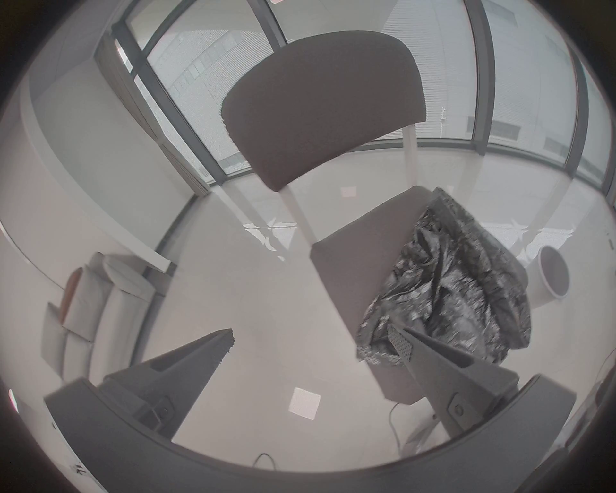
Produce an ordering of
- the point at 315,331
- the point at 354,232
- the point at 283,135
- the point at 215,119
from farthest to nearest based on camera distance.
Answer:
the point at 215,119
the point at 315,331
the point at 354,232
the point at 283,135

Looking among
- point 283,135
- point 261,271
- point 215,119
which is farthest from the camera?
point 215,119

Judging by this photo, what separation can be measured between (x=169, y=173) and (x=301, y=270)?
89.22 inches

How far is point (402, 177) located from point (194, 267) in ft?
5.758

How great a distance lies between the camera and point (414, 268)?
0.733 ft

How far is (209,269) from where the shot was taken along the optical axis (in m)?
1.131

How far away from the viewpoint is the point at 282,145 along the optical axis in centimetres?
22.6

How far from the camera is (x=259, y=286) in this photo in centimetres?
90.0

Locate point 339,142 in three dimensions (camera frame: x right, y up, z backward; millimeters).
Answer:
(54, 179, -250)

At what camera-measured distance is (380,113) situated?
0.229m

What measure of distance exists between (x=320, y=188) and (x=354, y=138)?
1000 mm

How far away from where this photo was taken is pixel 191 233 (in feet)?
5.102

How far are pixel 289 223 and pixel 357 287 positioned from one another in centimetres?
87.6

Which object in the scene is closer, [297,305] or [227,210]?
[297,305]

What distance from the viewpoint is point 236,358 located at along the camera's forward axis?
704mm

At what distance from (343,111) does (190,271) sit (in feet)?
4.965

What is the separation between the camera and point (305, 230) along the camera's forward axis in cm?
38.7

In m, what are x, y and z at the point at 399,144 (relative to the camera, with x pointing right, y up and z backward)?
(0.781, 0.888, -1.169)

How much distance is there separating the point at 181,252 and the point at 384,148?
7.167ft

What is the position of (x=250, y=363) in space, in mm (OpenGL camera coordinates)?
(-279, -557, -672)

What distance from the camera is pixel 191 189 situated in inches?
79.14

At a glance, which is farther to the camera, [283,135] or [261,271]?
[261,271]

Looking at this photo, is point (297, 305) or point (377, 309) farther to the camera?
point (297, 305)
